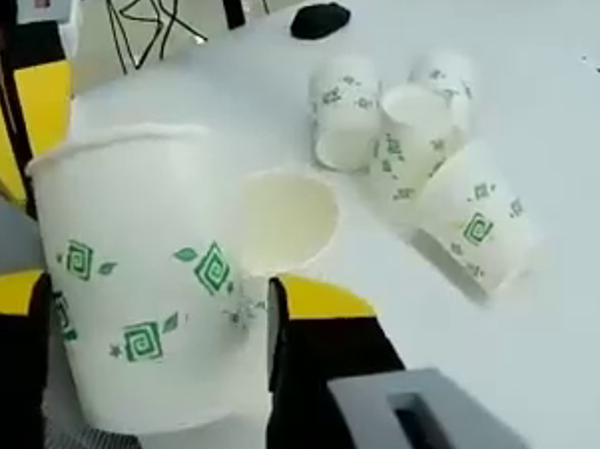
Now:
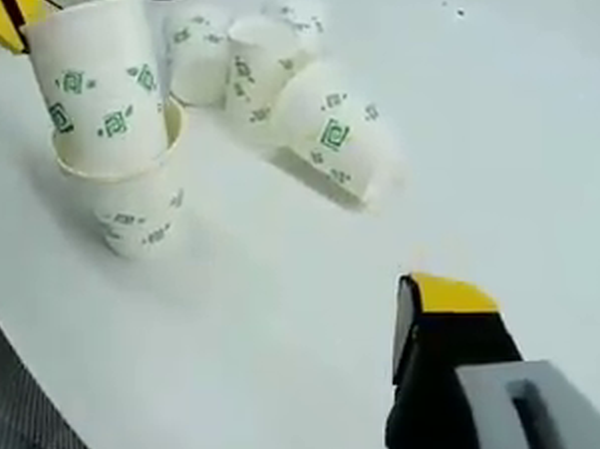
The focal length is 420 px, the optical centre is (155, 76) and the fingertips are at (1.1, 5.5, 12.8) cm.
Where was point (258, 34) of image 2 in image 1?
[410, 110]
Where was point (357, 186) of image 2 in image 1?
[490, 282]
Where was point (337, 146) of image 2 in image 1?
[478, 241]
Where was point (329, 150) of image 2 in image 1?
[470, 244]
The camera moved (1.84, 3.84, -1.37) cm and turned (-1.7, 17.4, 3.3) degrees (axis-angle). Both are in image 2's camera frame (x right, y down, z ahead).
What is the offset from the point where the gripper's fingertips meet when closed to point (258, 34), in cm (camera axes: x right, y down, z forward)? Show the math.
In image 1: (410, 110)
Lens distortion: significant, but it mostly cancels in the depth
With the camera's turn undone = (410, 110) rotated by (1.7, -17.4, -3.3) degrees = (259, 85)
Shift in y = 85 - 34 = 51 px
Pixels from centre = 85 - 76 = 9 px
Depth = (focal length · move down - pixels from centre · move ahead) / shift = (420 · 3.84 - 9 · (-1.37)) / 51 = (1612.8 - (-12.33)) / 51 = 1625.13 / 51 = 31.9 cm
Right of the camera ≈ 8.0 cm
Down from the camera ≈ -3.2 cm
Offset = (right, down, depth) - fingertips = (8.0, -3.2, 31.9) - (1.1, 5.5, 12.8) = (6.9, -8.7, 19.1) cm
Between the fingers? no
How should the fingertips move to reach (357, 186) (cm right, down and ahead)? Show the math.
In image 1: (490, 282)
Lens distortion: too large to triangulate
Depth by eye ≈ 24.4 cm
Right of the camera ≈ 13.2 cm
Down from the camera ≈ 7.2 cm
Offset = (right, down, depth) - fingertips = (13.2, 7.2, 24.4) - (1.1, 5.5, 12.8) = (12.1, 1.7, 11.6) cm
Between the fingers? no
